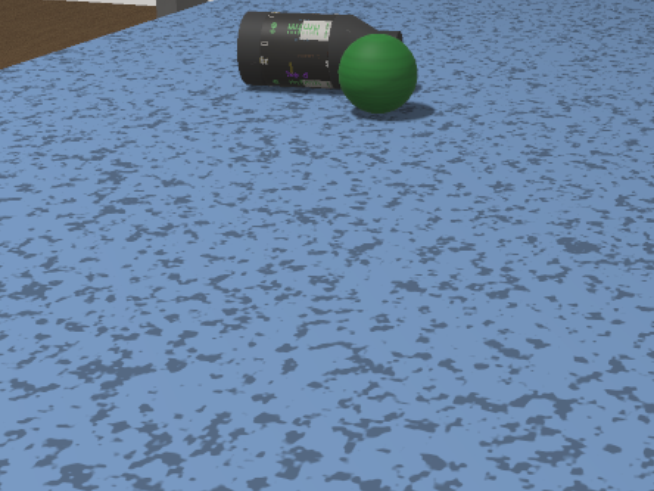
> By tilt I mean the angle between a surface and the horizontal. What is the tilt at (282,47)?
75°
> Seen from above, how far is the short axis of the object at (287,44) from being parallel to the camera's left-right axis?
75°
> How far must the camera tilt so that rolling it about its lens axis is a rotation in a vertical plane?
22°
